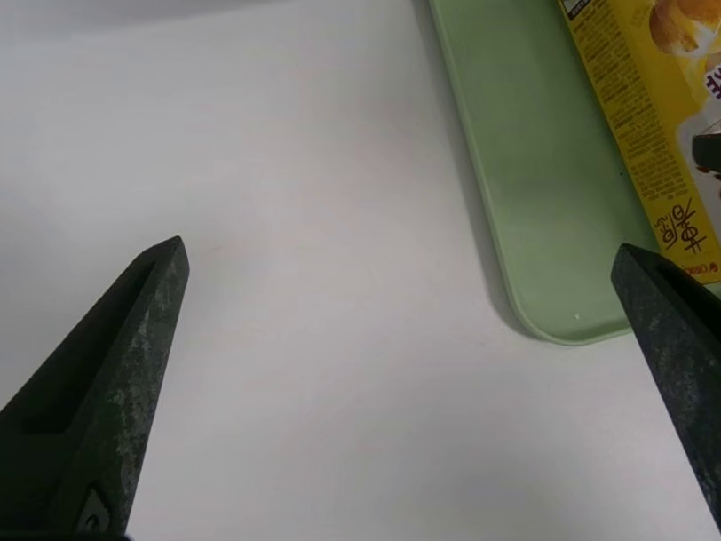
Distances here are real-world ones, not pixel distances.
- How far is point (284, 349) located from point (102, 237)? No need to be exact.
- Close to 11 cm.
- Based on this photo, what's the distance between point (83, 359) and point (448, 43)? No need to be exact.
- It comes to 30 cm.
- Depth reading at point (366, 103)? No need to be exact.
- Its depth is about 32 cm.
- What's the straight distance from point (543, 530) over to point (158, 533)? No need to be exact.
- They're about 20 cm apart.
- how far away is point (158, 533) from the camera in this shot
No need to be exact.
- Roughly 28 cm.
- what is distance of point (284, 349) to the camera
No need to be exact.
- Around 30 cm.
